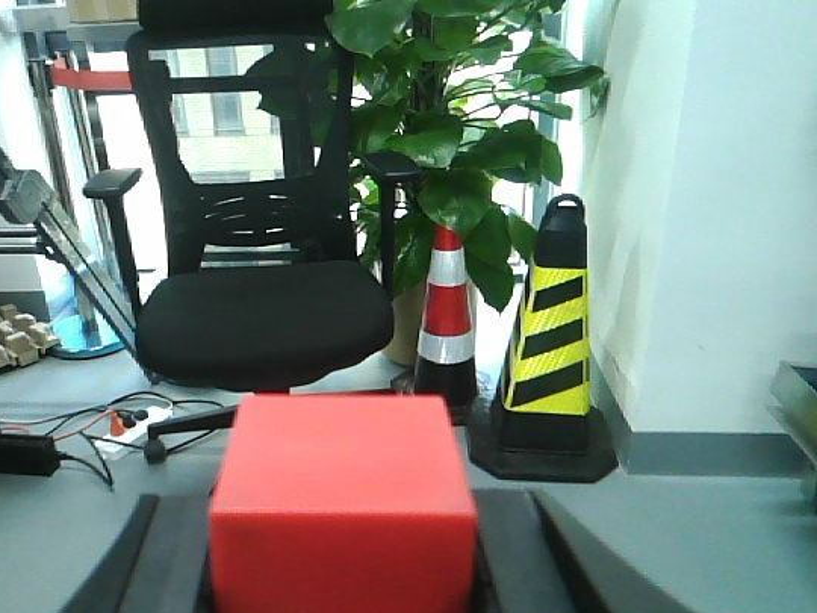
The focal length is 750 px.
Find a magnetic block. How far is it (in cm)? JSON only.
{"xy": [344, 515], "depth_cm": 8.5}
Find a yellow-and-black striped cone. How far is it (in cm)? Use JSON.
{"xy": [539, 430], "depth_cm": 171.4}
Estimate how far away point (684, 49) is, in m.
1.332
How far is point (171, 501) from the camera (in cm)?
11.0
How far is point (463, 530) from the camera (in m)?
0.086
